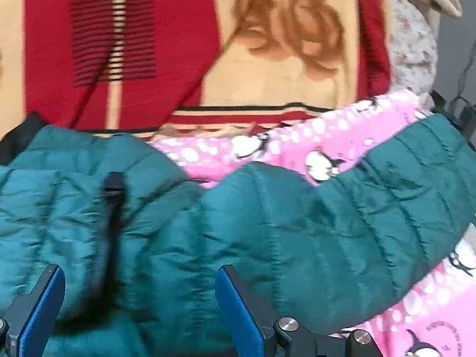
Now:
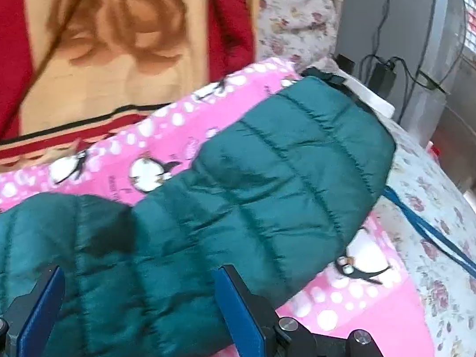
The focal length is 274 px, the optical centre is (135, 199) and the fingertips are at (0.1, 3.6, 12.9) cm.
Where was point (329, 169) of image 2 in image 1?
[451, 186]
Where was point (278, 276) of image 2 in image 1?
[423, 256]
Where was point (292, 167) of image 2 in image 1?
[431, 180]
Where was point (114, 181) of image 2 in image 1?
[294, 166]
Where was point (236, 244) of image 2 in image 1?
[398, 229]
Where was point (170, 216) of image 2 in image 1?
[349, 202]
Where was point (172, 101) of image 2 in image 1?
[334, 108]
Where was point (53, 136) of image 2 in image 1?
[232, 114]
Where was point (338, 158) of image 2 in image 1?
[456, 180]
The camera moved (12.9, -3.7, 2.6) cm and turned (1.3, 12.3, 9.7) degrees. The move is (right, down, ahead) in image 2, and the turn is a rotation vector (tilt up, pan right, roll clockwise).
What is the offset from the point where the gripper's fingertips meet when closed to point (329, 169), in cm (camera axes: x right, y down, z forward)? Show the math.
Same point in image 1: (451, 186)
Lens distortion: too large to triangulate
Estimated depth: about 16.3 cm
Right of the camera: about 14.2 cm
Down from the camera: about -2.2 cm
Offset = (right, down, depth) - fingertips = (14.2, -2.2, 16.3) - (0.1, 3.6, 12.9) = (14.1, -5.8, 3.4) cm
Would closing now pinch that exact spot? no
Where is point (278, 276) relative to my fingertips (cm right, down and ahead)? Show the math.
Same point in image 1: (423, 256)
Lens distortion: too large to triangulate
Estimated depth: about 15.4 cm
Right of the camera: about 9.1 cm
Down from the camera: about 4.9 cm
Offset = (right, down, depth) - fingertips = (9.1, 4.9, 15.4) - (0.1, 3.6, 12.9) = (9.0, 1.3, 2.5) cm
Would closing now pinch that exact spot? no
